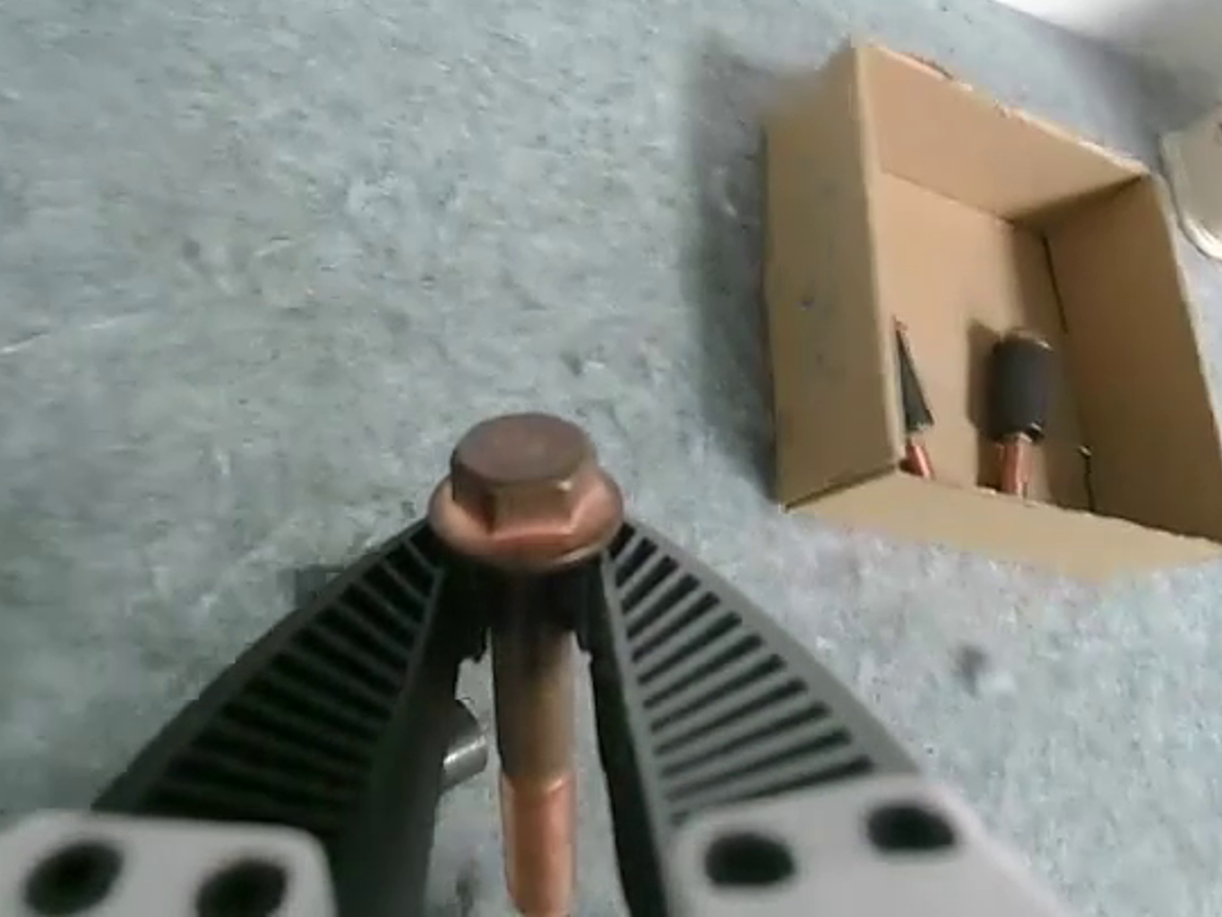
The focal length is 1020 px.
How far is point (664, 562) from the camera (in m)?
0.11
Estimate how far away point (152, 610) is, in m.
0.22
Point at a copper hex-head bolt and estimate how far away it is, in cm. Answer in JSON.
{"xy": [528, 503], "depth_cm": 11.1}
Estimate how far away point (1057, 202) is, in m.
0.41
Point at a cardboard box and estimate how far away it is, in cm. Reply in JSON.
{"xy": [935, 209], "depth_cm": 40.8}
